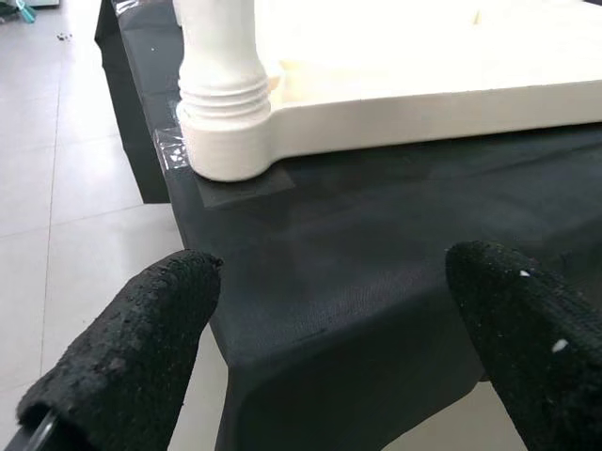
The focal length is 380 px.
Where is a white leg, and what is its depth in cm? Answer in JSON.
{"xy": [224, 105], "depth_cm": 18.8}
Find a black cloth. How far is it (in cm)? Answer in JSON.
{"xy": [533, 328], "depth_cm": 6.7}
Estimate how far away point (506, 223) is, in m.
0.194
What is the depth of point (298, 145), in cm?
22.2
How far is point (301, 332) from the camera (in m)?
0.145
